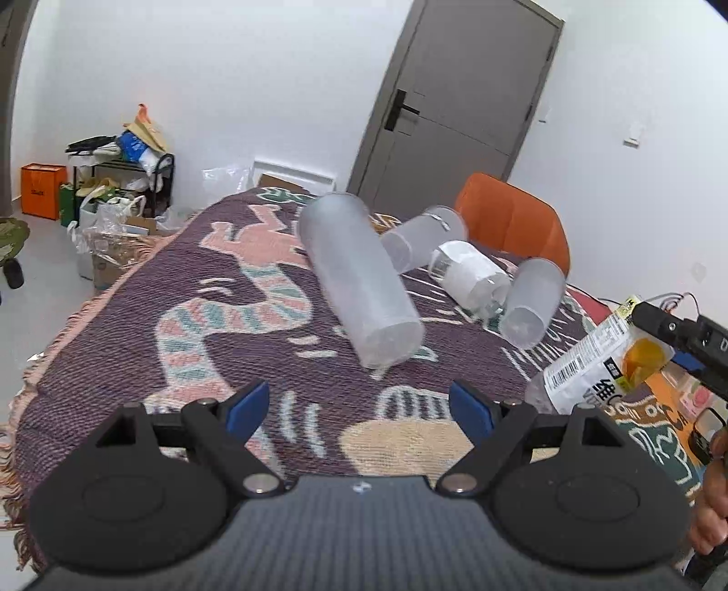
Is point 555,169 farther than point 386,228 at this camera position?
Yes

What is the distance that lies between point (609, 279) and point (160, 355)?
131.5cm

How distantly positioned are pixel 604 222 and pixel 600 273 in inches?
8.22

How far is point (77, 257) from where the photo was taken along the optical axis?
1.220 meters

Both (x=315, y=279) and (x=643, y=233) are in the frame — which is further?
(x=643, y=233)

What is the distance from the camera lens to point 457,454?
21.1 cm

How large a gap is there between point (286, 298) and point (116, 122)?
1.955m

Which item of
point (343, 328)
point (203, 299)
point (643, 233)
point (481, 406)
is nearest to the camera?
point (481, 406)

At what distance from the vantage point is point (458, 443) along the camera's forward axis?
21.9 centimetres

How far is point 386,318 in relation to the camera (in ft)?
0.798

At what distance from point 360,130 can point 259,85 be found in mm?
583

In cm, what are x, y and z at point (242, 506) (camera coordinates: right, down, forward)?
(-2.2, 3.7, 5.1)

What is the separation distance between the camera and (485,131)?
5.276 ft

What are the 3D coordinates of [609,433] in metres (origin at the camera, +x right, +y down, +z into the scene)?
(0.070, 0.036, 0.071)

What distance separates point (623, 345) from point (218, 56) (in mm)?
1917

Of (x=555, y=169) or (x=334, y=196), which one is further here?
(x=555, y=169)

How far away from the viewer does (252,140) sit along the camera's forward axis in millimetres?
1559

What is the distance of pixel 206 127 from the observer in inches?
58.09

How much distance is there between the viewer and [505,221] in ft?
3.105

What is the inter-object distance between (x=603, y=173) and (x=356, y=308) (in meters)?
1.375

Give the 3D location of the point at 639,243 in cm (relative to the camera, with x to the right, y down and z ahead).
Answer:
(96.2, -20.8, 86.9)

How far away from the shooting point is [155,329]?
216 millimetres

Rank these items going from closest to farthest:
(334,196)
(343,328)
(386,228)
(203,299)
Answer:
(203,299)
(343,328)
(334,196)
(386,228)
